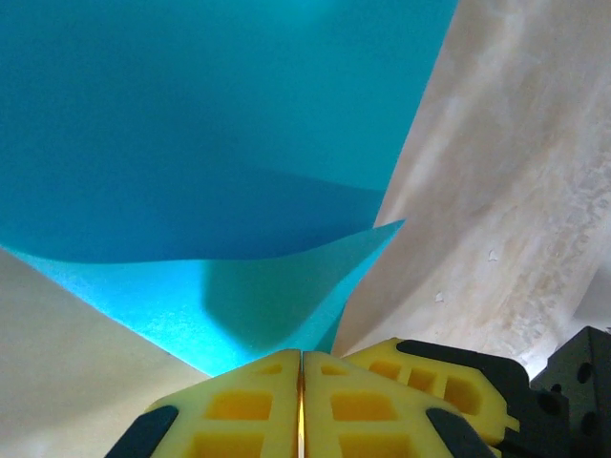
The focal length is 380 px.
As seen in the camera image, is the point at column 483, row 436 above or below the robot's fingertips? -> Below
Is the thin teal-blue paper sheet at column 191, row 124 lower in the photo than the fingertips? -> No
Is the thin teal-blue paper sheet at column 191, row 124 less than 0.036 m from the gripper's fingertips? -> No
